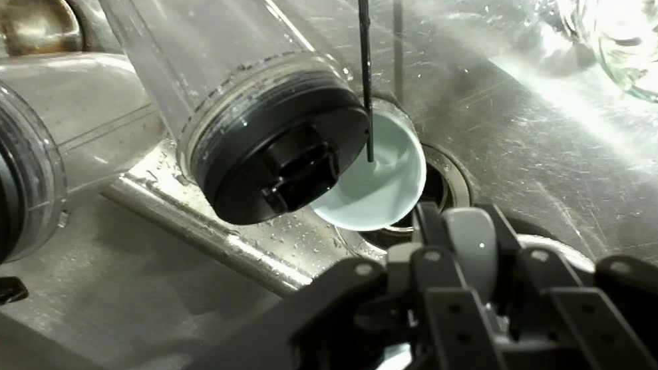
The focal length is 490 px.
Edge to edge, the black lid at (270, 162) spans 9 centimetres.
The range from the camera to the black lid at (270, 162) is 22 centimetres.
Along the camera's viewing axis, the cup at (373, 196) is 37 centimetres out.
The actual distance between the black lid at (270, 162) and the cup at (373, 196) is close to 16 centimetres.
